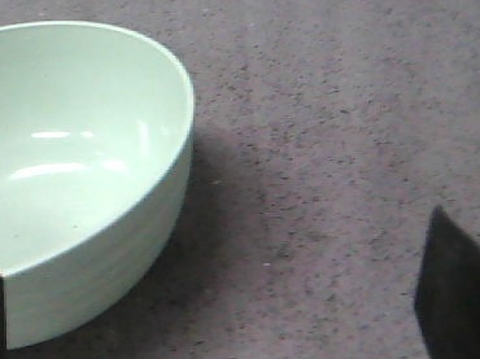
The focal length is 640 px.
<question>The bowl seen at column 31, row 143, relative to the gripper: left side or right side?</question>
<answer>Left.</answer>
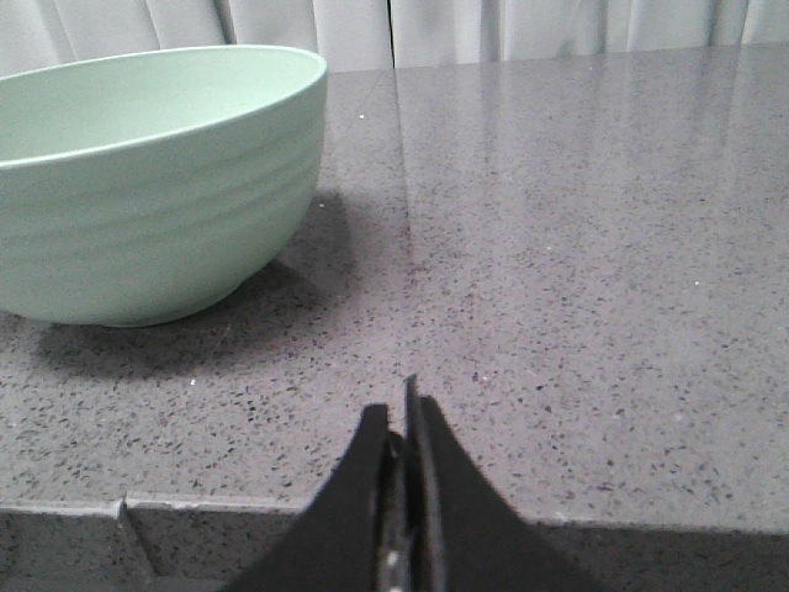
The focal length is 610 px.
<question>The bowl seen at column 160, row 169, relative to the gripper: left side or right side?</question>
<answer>Left.</answer>
